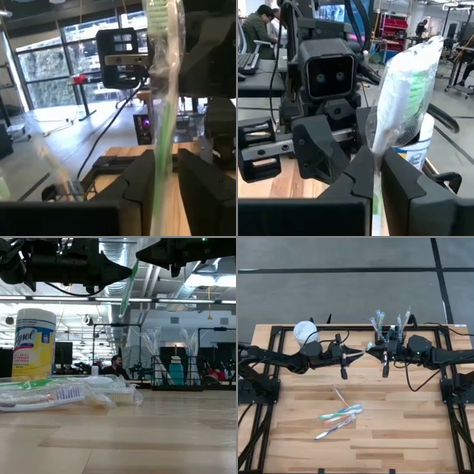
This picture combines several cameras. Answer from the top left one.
The toothbrush near [164, 131] closer than 3 centimetres to the fingertips? (yes/no)
Yes.

